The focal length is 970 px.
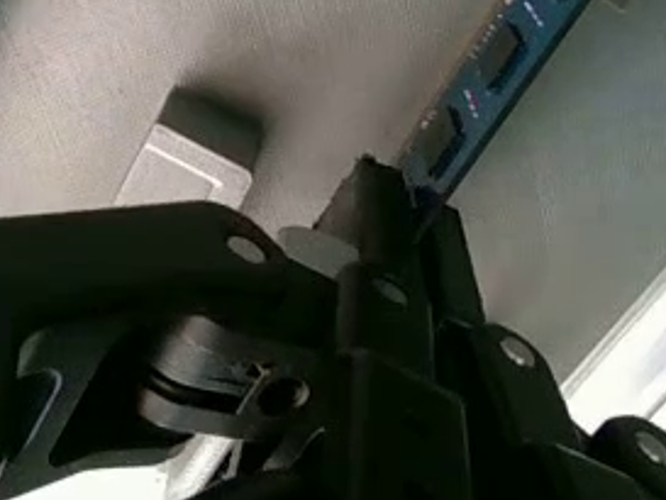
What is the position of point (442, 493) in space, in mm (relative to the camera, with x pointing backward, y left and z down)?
(-87, -10, 22)

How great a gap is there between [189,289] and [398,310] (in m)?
0.03

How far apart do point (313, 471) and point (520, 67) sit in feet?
0.24

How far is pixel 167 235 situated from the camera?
11.2 cm

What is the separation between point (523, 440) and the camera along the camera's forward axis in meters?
0.11

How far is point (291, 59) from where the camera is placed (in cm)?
15.4

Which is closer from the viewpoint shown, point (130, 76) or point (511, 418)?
point (511, 418)

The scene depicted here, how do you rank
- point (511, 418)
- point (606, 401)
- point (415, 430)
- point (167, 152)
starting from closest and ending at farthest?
point (415, 430), point (511, 418), point (167, 152), point (606, 401)

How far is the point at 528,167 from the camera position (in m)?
0.16

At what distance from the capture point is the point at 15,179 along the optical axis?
16.4 centimetres

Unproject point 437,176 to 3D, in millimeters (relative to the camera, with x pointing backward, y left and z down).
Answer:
(-152, -16, -11)

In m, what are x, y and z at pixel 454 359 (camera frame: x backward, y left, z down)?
(-0.130, -0.016, 0.015)

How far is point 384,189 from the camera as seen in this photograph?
148mm

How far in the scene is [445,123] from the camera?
5.91 inches

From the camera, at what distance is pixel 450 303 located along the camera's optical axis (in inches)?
5.43

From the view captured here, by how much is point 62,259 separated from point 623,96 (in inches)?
3.87

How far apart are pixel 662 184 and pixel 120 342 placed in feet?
0.33

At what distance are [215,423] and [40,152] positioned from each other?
0.232ft

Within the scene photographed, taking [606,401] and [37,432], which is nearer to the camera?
[37,432]

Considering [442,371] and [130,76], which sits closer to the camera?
[442,371]

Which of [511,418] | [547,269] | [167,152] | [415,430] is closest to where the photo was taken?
[415,430]

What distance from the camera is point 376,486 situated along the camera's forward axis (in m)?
0.08
